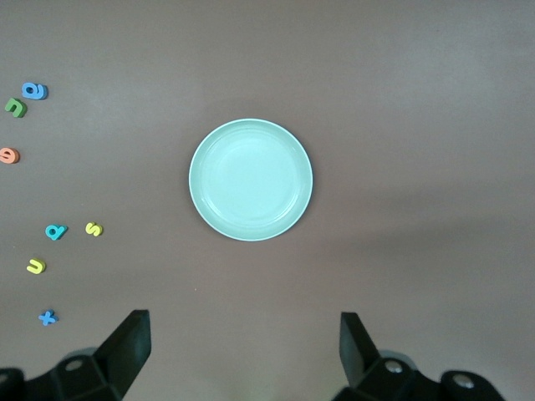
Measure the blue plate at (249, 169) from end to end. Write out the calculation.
True span ≈ 19.8 cm
Edges: (189, 180), (312, 180)
Apparent span = 312 - 189 = 123 px
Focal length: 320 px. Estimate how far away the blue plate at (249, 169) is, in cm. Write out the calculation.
Distance = focal length * true span / apparent span = 320 * 19.8 / 123 = 51.5 cm
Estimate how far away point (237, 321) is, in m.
0.598
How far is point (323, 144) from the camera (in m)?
0.533
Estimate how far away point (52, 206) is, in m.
0.552
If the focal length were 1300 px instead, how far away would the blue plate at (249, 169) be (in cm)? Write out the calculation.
Distance = focal length * true span / apparent span = 1300 * 19.8 / 123 = 209.3 cm
